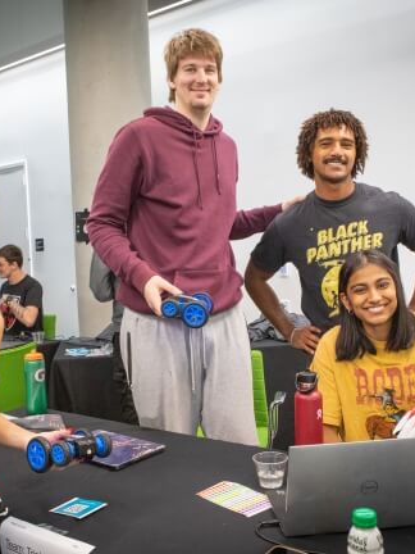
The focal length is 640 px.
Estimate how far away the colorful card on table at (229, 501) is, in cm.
139.8
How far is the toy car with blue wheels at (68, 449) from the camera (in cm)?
140.1
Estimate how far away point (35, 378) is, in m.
2.180
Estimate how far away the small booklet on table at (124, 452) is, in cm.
171.5
